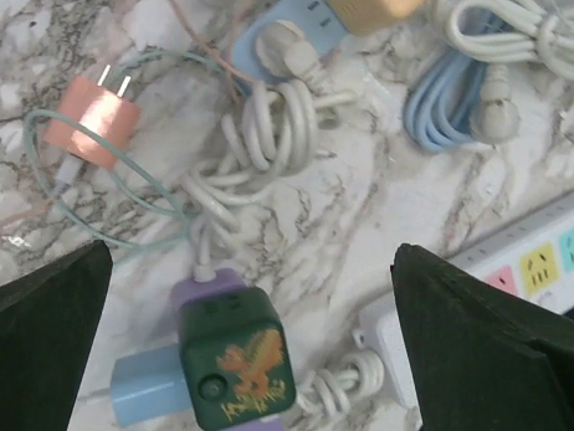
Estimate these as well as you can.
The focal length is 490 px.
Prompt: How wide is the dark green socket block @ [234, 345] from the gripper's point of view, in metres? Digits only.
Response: 0.055

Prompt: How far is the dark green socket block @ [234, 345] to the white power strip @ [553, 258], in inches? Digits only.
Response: 10.9

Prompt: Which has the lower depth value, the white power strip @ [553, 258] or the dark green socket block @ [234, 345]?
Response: dark green socket block

